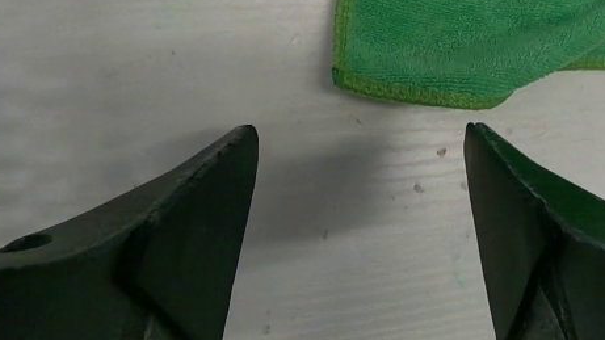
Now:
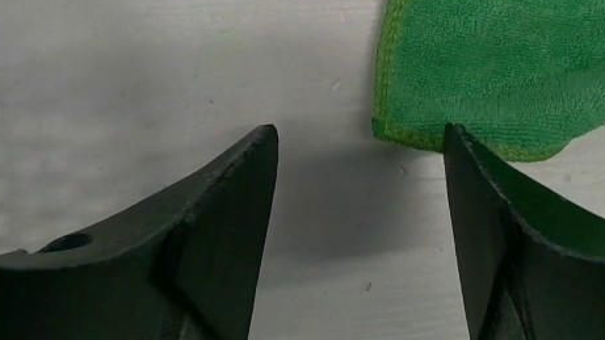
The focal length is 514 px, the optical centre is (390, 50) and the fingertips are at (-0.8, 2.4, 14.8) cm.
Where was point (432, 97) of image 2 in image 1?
[388, 51]
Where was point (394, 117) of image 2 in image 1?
[353, 68]
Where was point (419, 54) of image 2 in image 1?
[375, 11]
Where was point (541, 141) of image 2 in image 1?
[489, 89]
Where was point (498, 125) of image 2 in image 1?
[450, 75]
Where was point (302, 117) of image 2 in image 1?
[263, 68]
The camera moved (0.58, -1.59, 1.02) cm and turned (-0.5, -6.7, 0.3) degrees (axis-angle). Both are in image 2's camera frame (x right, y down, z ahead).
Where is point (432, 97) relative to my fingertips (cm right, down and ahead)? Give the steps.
Match in image 1: (388, 51)
Lens distortion: small
With the camera's turn undone = (388, 51) rotated by (0.5, 6.7, -0.3) degrees = (448, 46)
Shift in y = 46 − 97 = -51 px
Pixels from centre = 46 − 50 = -4 px
Depth = (focal length × move down − pixels from centre × move ahead) / shift = (514 × (-1.59) − (-4) × 1.02) / (-51) = (-817.26 − (-4.08)) / (-51) = -813.18 / (-51) = 15.9 cm
Right of the camera = (x − centre x) × depth / focal length = (432 − 390) × 15.9 / 514 = 1.3 cm
Down from the camera = (y − centre y) × depth / focal length = (97 − 50) × 15.9 / 514 = 1.5 cm
From the fingertips = (right, down, depth) − fingertips = (1.3, 1.5, 15.9) − (-0.8, 2.4, 14.8) = (2.1, -0.9, 1.1) cm
Would closing now pinch that exact spot? maybe
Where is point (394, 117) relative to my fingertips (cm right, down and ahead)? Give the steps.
Match in image 1: (353, 68)
Lens distortion: small
With the camera's turn undone = (353, 68) rotated by (0.5, 6.7, -0.3) degrees = (413, 64)
Shift in y = 64 − 117 = -53 px
Pixels from centre = 64 − 50 = 14 px
Depth = (focal length × move down − pixels from centre × move ahead) / shift = (514 × (-1.59) − 14 × 1.02) / (-53) = (-817.26 − 14.28) / (-53) = -831.54 / (-53) = 15.7 cm
Right of the camera = (x − centre x) × depth / focal length = (394 − 390) × 15.7 / 514 = 0.1 cm
Down from the camera = (y − centre y) × depth / focal length = (117 − 50) × 15.7 / 514 = 2.0 cm
From the fingertips = (right, down, depth) − fingertips = (0.1, 2.0, 15.7) − (-0.8, 2.4, 14.8) = (0.9, -0.4, 0.9) cm
Would closing now pinch that exact spot? maybe
